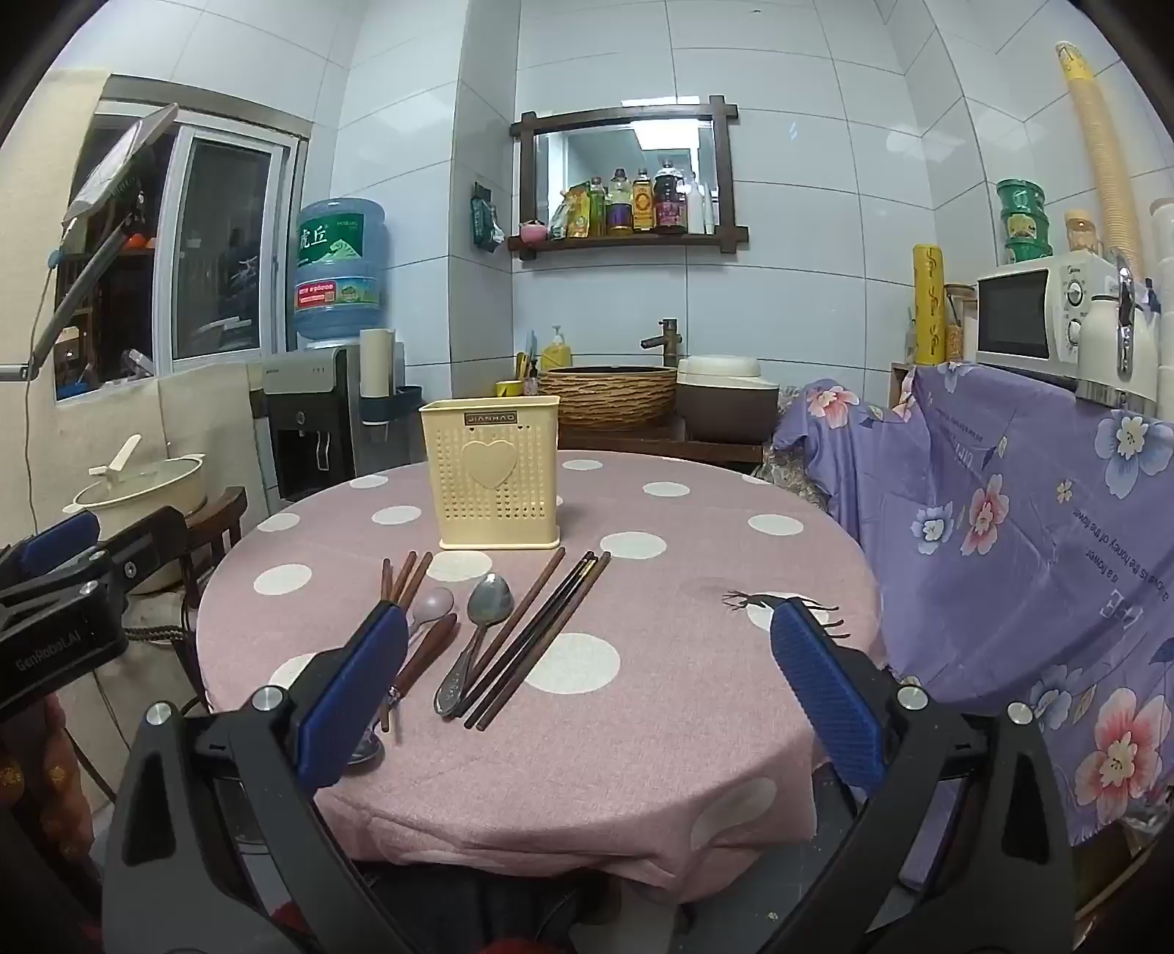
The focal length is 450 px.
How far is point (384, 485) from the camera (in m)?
0.696
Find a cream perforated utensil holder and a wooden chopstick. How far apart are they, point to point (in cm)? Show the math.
Cream perforated utensil holder: pixel (491, 448), depth ≈ 44.2 cm
Wooden chopstick: pixel (548, 637), depth ≈ 32.4 cm
Offset across the image ≈ 16.2 cm
Depth offset = 44.2 − 32.4 = 11.8 cm
Total distance = √(offset across the image² + depth offset²) = √(16.2² + 11.8²) = 20.0 cm
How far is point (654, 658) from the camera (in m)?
0.299
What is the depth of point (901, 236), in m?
1.053
